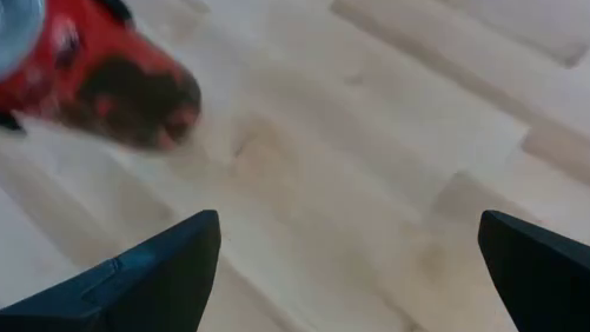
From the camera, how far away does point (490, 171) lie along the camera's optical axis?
217 millimetres

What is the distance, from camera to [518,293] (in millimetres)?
86

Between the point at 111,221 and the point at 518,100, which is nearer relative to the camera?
the point at 518,100

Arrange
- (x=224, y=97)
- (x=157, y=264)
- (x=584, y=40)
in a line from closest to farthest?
(x=157, y=264) → (x=584, y=40) → (x=224, y=97)

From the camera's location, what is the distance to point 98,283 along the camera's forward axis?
6.8 centimetres

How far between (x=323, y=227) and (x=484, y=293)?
10.1 cm

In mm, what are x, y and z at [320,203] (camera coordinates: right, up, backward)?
(17, -24, -244)

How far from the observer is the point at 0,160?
1.077 ft

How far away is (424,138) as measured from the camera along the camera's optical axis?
23.2cm

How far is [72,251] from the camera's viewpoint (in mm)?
291

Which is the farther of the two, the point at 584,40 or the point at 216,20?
the point at 216,20

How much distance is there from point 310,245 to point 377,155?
0.070 meters

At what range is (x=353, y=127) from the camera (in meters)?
0.247

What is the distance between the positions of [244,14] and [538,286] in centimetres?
26.6

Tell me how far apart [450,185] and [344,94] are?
8.9cm

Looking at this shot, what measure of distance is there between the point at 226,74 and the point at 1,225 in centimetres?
21.4

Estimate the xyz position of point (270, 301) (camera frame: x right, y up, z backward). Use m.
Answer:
(-0.015, -0.085, -0.242)

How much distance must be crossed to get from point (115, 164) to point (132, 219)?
4.5 cm

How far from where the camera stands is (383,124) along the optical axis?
0.792ft

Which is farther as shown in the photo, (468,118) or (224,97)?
(224,97)

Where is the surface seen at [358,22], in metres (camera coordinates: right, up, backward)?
(0.044, 0.098, -0.259)

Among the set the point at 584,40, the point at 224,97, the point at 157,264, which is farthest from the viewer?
the point at 224,97

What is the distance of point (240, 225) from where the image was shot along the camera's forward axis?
0.257 meters
